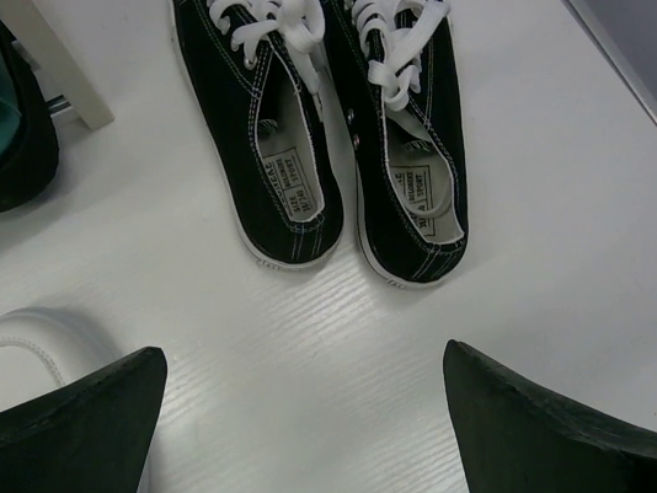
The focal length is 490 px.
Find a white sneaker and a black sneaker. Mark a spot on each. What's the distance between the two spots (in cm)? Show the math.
White sneaker: at (28, 353), depth: about 25.0 cm
Black sneaker: at (389, 51), depth: about 24.0 cm
Offset in the image plane: about 24.0 cm
Depth offset = 25.0 - 24.0 = 1.0 cm
Total distance = sqrt(offset in the image plane^2 + depth offset^2) = sqrt(24.0^2 + 1.0^2) = 24.0 cm
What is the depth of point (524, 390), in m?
0.102
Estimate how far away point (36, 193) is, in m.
0.274
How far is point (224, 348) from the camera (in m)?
0.296
